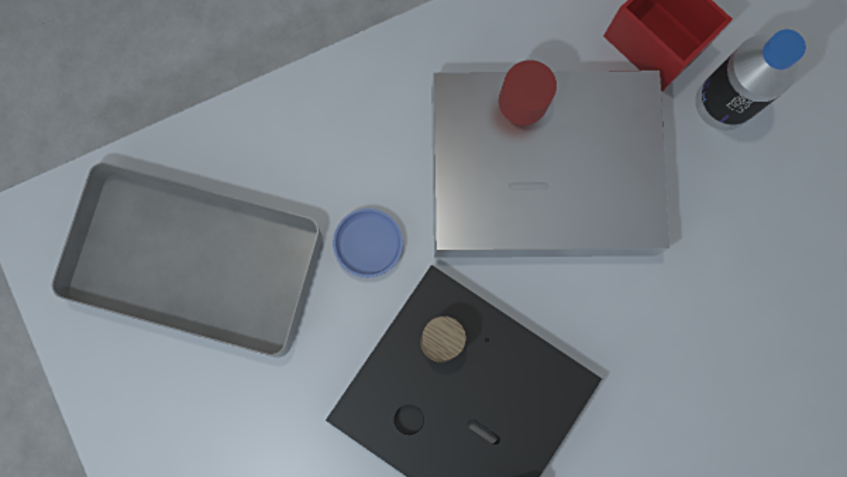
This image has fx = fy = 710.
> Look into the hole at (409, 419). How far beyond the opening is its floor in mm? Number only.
16
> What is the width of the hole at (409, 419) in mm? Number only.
28
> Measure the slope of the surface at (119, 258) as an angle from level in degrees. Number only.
0
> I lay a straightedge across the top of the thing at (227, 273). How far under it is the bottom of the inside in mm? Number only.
33
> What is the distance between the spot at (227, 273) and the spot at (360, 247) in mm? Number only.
131
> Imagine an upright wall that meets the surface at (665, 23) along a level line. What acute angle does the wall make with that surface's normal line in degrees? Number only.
1
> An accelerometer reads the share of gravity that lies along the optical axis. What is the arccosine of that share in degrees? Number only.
13
